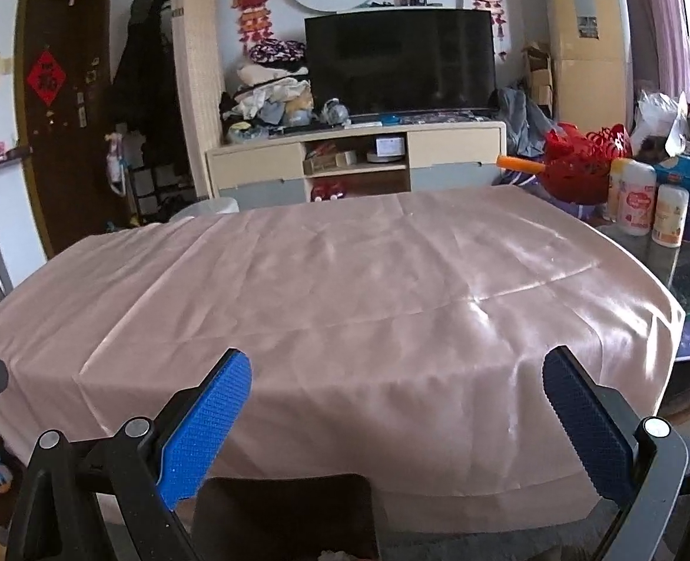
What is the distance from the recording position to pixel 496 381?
0.819ft

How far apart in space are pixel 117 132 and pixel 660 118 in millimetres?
2749

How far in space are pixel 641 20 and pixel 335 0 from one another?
179.8 cm

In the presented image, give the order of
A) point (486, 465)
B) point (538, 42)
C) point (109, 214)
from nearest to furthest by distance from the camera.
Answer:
point (486, 465)
point (538, 42)
point (109, 214)

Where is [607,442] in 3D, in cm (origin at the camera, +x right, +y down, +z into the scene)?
(5.8, 4.0, 6.1)

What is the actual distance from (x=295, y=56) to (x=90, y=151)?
1573mm

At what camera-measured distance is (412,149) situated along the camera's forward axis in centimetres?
157.6

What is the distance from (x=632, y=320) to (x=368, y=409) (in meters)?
0.24

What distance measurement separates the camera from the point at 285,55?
169.1 cm

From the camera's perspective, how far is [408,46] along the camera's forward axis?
5.519 feet

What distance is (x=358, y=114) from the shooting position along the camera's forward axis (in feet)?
6.05

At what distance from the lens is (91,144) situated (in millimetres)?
1943

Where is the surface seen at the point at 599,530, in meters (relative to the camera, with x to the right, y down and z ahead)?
(0.363, 0.399, 0.351)

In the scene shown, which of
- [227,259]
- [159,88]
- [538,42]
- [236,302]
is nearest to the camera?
[236,302]

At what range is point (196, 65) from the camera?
58.06 inches

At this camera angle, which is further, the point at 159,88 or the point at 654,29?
the point at 159,88

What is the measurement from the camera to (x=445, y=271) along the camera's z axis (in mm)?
387

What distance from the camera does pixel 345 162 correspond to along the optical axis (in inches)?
68.97

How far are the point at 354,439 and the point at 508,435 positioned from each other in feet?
0.43

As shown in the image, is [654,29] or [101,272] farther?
[654,29]

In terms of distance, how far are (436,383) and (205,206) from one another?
1.52 meters

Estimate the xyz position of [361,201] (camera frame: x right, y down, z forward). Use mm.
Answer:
(30, -153, 692)

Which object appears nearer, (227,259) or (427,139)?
(227,259)
